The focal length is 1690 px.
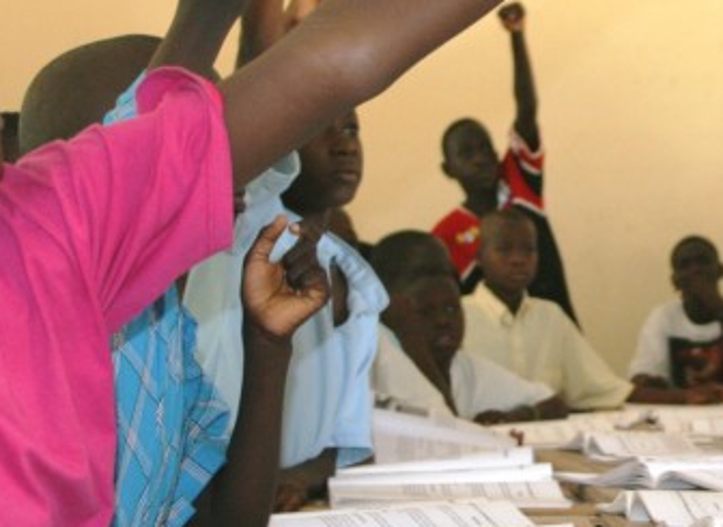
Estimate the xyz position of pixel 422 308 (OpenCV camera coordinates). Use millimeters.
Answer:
(138, 101, 3794)

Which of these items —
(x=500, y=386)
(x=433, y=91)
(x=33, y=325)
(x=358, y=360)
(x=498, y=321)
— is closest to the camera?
(x=33, y=325)

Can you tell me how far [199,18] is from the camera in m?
1.84

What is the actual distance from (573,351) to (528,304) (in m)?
0.19

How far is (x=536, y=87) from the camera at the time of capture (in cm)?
624

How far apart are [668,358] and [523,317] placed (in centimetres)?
93

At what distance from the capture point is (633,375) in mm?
5425

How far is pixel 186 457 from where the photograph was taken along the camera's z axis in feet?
5.89

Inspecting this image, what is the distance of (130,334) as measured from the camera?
1702 mm

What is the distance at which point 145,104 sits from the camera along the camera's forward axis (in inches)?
56.8

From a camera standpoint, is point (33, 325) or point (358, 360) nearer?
point (33, 325)

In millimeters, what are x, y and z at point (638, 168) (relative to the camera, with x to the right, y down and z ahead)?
(1041, -356, 6311)

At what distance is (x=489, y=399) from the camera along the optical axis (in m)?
3.98

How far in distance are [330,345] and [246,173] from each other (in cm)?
114

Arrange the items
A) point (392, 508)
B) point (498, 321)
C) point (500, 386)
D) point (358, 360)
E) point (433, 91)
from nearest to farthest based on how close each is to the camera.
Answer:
1. point (392, 508)
2. point (358, 360)
3. point (500, 386)
4. point (498, 321)
5. point (433, 91)

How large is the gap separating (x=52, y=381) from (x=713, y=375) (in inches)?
168

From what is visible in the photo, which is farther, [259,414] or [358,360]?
[358,360]

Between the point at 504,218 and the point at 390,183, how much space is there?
1.47m

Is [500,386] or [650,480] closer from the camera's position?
[650,480]

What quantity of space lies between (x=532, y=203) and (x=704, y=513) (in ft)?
12.7

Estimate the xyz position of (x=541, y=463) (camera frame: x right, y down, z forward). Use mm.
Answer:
(258, 287, 2434)

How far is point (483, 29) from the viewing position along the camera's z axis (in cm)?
625

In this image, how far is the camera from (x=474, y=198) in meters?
5.68
